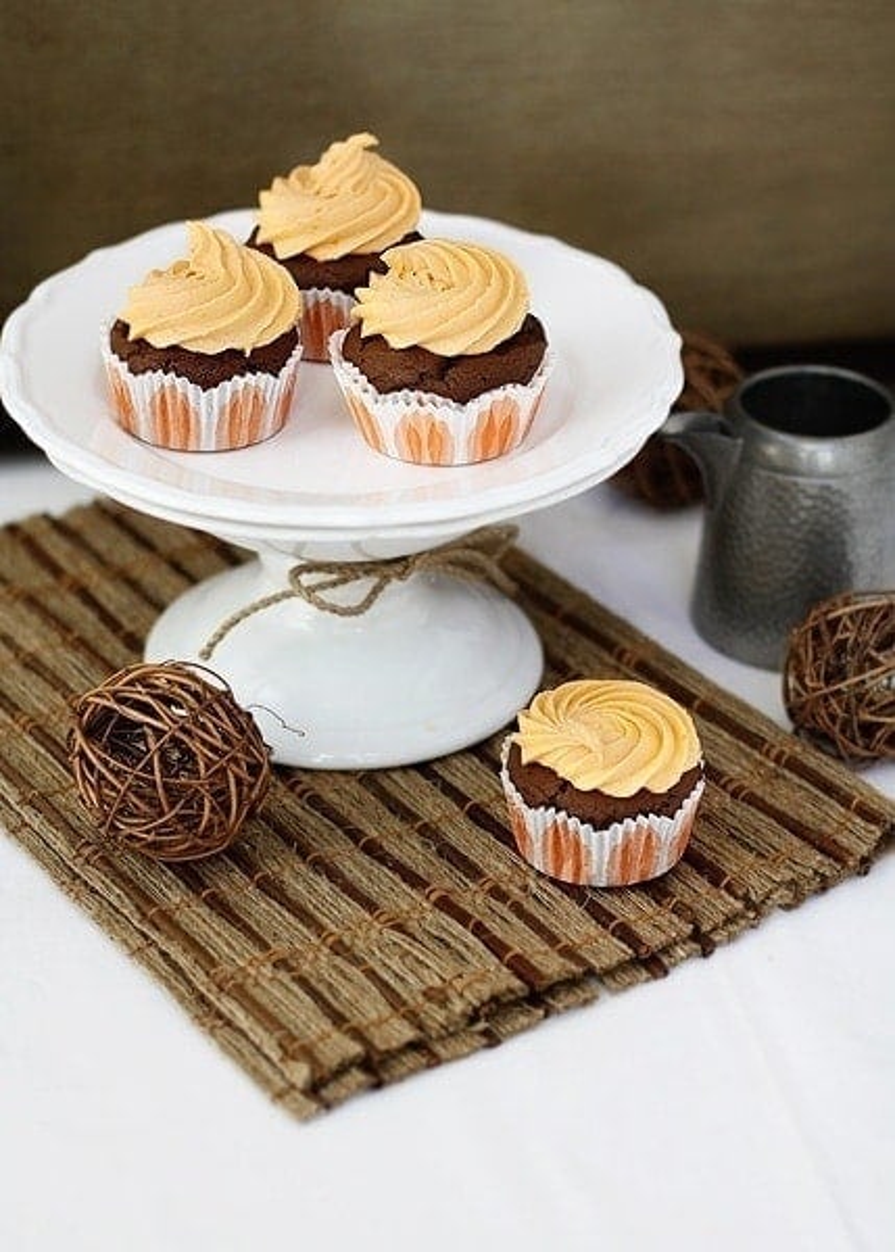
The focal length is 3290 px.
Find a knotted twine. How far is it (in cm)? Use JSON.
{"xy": [386, 572], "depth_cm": 117.8}
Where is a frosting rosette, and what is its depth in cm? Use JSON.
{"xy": [213, 297], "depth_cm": 114.0}
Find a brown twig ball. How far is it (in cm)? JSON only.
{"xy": [167, 760], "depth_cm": 110.3}
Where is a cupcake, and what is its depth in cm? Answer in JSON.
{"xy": [205, 349], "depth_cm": 113.9}
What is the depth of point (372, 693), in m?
1.194
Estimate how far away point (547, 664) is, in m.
1.257
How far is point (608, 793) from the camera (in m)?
1.100
